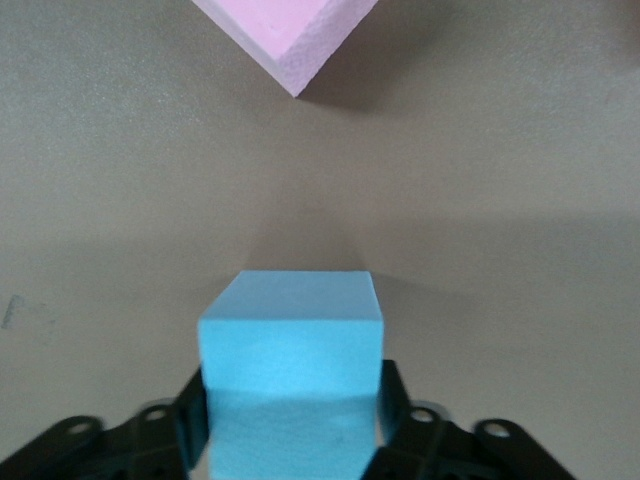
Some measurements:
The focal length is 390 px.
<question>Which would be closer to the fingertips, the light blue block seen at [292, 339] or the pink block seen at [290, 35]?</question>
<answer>The light blue block</answer>
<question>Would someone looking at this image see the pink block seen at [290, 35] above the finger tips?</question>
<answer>Yes</answer>
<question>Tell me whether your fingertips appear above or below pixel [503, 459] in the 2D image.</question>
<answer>Above</answer>
